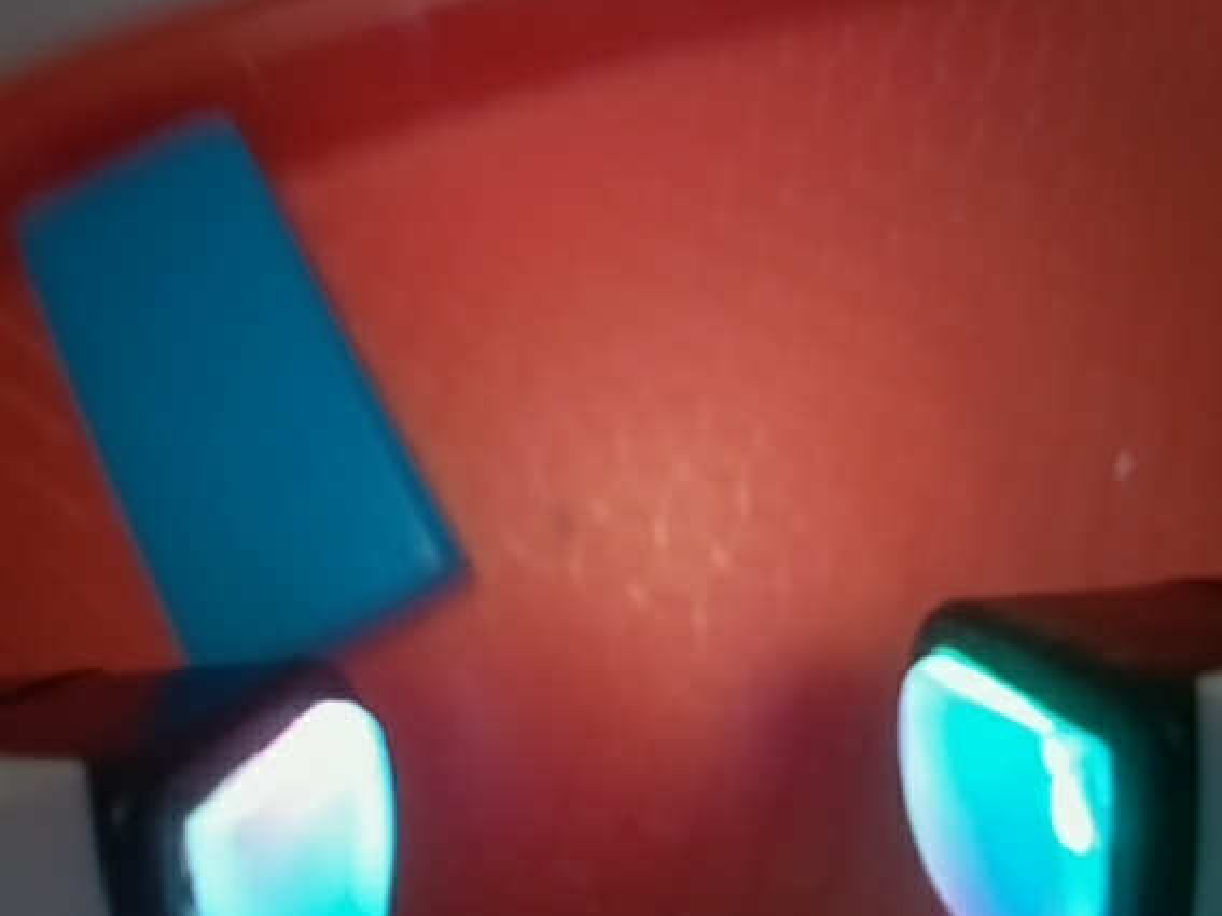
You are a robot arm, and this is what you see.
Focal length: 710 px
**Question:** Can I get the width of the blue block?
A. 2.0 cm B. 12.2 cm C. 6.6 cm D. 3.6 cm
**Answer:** D

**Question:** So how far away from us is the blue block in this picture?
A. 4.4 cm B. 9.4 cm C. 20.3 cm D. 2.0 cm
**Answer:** B

